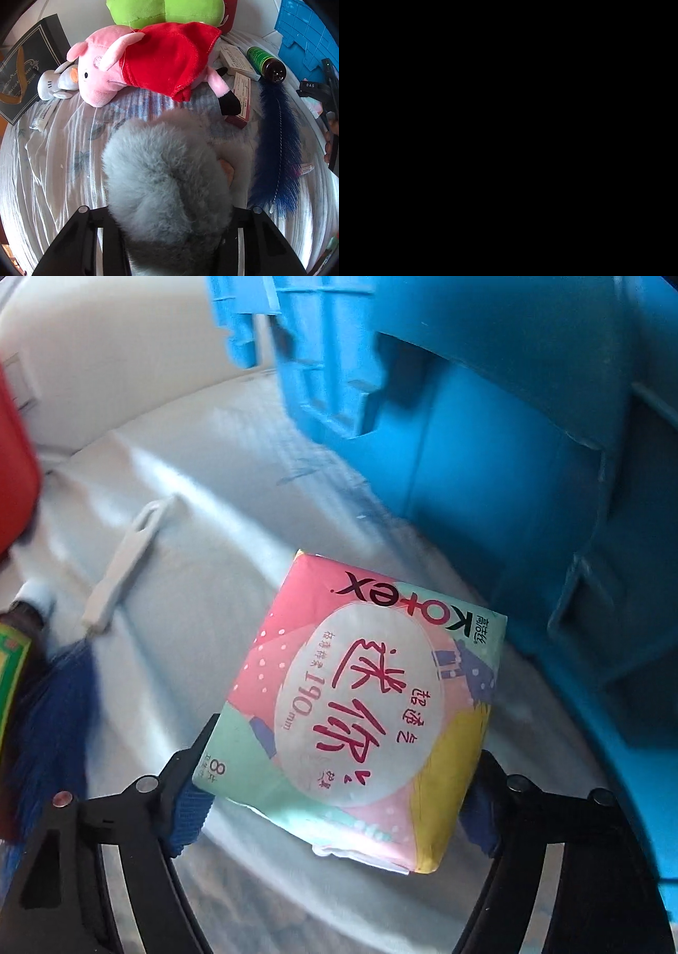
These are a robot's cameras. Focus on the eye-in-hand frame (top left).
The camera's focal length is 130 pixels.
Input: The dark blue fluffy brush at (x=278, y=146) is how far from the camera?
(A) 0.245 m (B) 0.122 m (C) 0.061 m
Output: (B)
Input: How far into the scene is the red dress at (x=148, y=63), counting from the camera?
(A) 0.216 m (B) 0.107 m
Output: (B)
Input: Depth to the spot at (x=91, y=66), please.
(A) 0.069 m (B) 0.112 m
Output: (B)
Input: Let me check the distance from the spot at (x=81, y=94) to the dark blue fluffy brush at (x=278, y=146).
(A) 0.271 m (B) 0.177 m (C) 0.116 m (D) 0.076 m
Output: (A)
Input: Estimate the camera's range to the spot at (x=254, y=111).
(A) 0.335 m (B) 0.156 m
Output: (B)
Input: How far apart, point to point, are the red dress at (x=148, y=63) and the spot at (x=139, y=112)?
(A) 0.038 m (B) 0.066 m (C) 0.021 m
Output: (B)
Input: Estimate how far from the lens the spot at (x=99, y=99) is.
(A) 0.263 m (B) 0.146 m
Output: (B)
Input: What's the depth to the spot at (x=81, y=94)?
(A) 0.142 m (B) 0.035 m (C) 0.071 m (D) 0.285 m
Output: (A)
